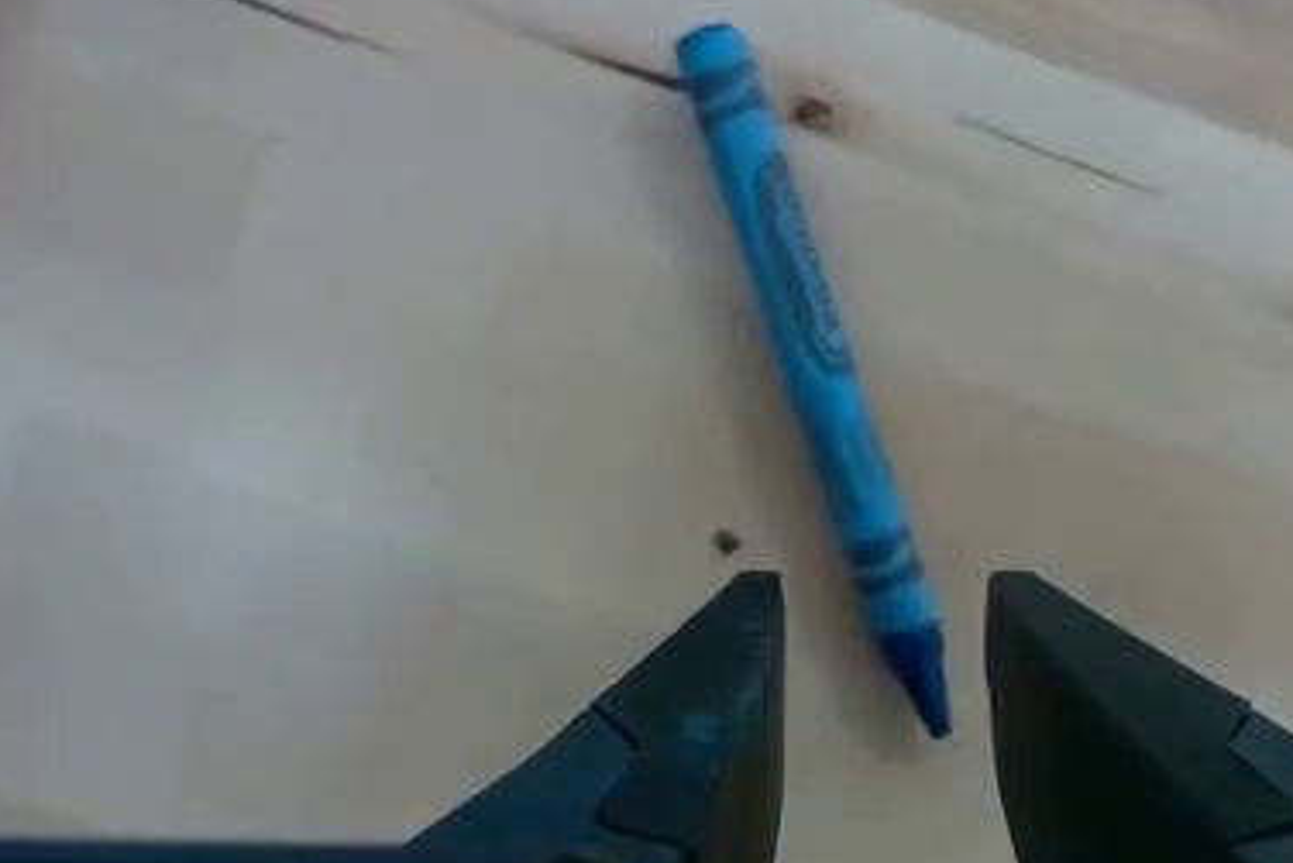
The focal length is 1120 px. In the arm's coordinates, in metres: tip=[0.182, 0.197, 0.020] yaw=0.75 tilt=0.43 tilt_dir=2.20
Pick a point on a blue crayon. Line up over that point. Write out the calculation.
Blue crayon: pixel (723, 84)
Going straight down, the gripper lands at: (867, 609)
Offset right in the picture ≈ -0.017 m
Offset up in the picture ≈ 0.064 m
Picture right, in the arm's axes = (cos(yaw), sin(yaw)) = (cos(0.75), sin(0.75)) = (0.732, 0.682)
Picture up, in the arm's axes = (-sin(yaw), cos(yaw)) = (-0.682, 0.732)
Move = offset right · picture right + offset up · picture up = -0.017 · (0.732, 0.682) + 0.064 · (-0.682, 0.732) = (-0.056, 0.035) m
New position = tip + move = (0.182, 0.197) + (-0.056, 0.035) = (0.126, 0.232) m
Distance to move = √((-0.056)² + 0.035²) = 0.066 m
Already lined up (within 0.02 m)? 0.066 ≥ 0.02, so no
